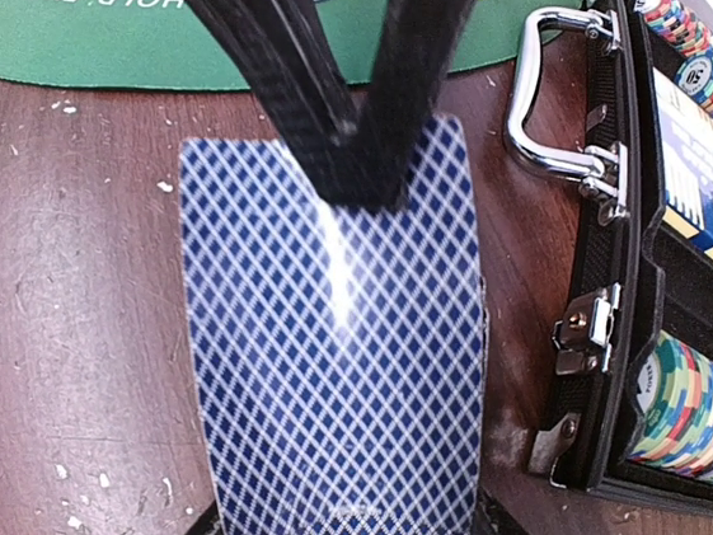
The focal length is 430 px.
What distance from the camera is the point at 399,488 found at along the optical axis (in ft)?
0.254

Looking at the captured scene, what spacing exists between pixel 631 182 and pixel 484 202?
52 millimetres

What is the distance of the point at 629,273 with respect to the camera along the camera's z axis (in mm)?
110

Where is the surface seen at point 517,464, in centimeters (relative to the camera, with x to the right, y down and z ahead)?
(5.1, 6.2, 12.0)

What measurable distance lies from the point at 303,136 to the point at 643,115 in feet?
0.450

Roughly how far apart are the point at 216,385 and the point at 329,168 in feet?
0.150

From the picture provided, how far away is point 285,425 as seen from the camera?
0.077m

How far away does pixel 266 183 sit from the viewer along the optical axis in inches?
3.18

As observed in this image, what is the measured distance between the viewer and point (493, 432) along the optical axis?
0.398 ft

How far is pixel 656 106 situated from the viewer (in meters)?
0.130

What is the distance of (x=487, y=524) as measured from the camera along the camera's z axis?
2.87 inches

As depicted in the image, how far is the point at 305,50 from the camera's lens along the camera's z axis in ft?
0.237

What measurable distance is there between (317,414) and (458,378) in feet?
0.093

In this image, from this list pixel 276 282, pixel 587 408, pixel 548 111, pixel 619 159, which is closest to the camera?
pixel 276 282

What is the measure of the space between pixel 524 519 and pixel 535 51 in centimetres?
17.9

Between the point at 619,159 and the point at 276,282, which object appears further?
the point at 619,159

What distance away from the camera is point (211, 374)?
7.7 centimetres

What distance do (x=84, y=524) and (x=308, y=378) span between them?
8.3 centimetres

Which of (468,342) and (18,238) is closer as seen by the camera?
(468,342)

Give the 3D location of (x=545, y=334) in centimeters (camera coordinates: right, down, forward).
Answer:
(6.4, 2.2, 13.4)

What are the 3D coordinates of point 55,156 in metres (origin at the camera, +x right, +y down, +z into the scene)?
(-0.098, -0.037, 0.114)

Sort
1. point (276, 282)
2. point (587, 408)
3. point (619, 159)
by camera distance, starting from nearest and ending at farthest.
1. point (276, 282)
2. point (587, 408)
3. point (619, 159)

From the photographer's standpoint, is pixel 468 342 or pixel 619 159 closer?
pixel 468 342
